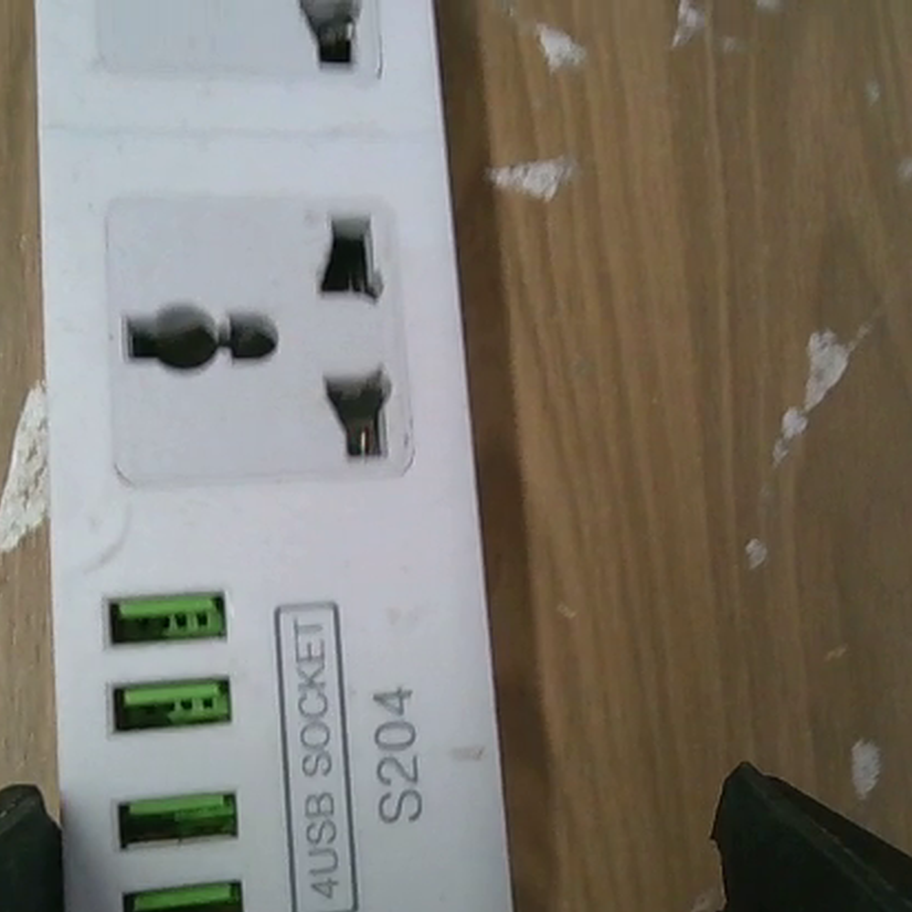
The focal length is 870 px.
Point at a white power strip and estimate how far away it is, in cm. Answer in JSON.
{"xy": [268, 550], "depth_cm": 9.8}
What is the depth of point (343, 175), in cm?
10.5
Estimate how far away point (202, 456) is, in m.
0.098
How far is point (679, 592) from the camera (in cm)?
13.7
